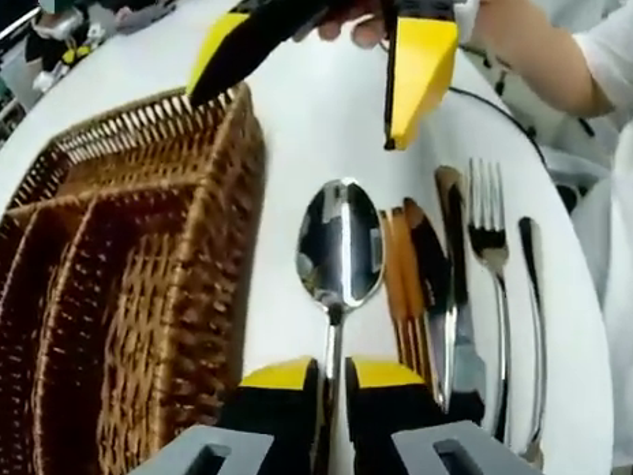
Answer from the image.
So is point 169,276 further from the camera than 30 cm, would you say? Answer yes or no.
No
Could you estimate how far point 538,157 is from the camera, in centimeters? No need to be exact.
19 cm
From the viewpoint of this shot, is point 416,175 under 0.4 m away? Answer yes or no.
Yes
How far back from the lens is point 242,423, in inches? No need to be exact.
3 in
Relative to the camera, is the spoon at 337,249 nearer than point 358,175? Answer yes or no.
Yes
